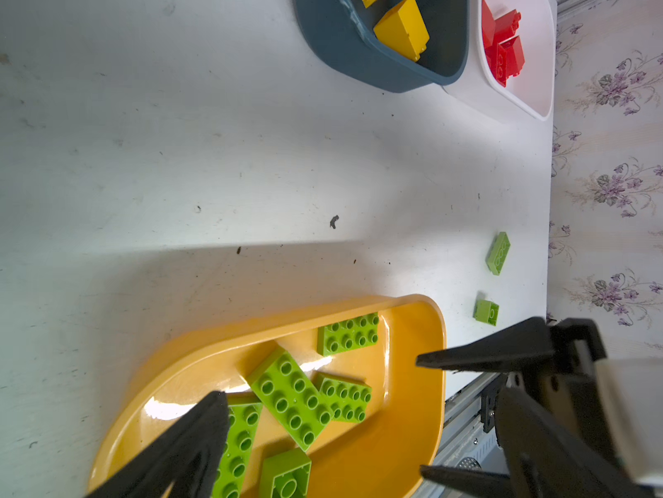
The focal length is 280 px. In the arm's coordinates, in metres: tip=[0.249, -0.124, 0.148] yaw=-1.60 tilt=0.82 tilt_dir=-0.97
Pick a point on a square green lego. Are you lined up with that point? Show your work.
Square green lego: pixel (281, 384)
Going straight down, the gripper lands at: (239, 317)
Offset right in the picture ≈ 0.018 m
Offset up in the picture ≈ -0.042 m
Picture right, in the arm's axes = (cos(yaw), sin(yaw)) = (cos(-1.60), sin(-1.60)) = (-0.029, -1.000)
Picture up, in the arm's axes = (-sin(yaw), cos(yaw)) = (1.000, -0.029)
Move = offset right × picture right + offset up × picture up = 0.018 × (-0.029, -1.000) + (-0.042) × (1.000, -0.029) = (-0.043, -0.017) m
Target = tip + move = (0.249, -0.124) + (-0.043, -0.017) = (0.206, -0.141) m
Distance to move = √((-0.043)² + (-0.017)²) = 0.046 m
Lined up (within 0.02 m)? 0.046 ≥ 0.02, so no
